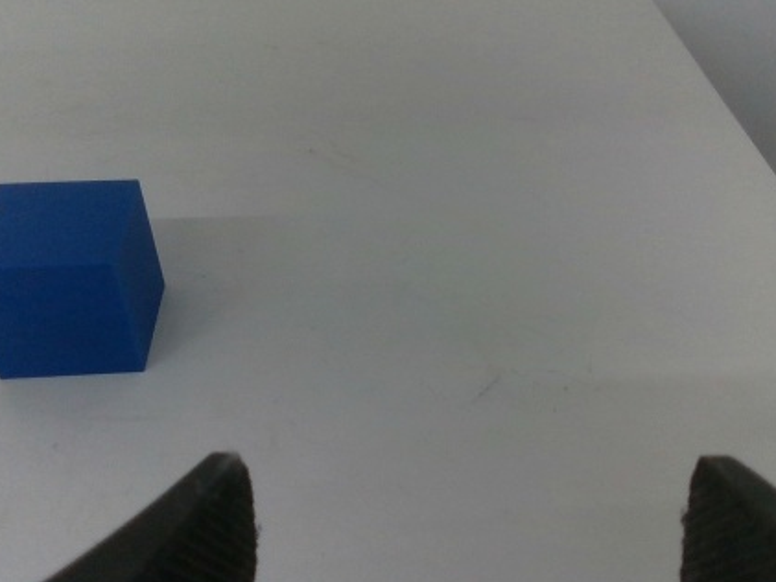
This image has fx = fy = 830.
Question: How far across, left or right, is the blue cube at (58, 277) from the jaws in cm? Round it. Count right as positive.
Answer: -13

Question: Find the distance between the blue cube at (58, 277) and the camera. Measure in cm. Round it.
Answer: 27

